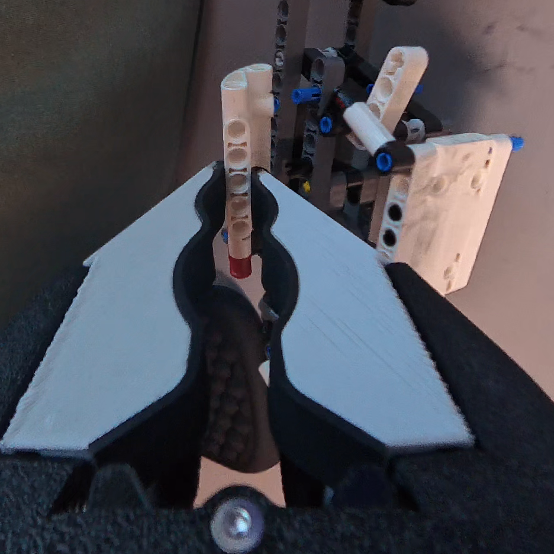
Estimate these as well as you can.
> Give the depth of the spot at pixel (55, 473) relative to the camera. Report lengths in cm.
6.2 cm
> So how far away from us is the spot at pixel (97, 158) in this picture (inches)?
10.4 in
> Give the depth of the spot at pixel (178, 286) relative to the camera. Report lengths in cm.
9.0 cm
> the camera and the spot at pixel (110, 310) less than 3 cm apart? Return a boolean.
false
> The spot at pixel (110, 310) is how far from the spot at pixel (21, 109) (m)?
0.201 m
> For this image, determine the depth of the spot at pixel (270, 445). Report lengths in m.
0.313 m
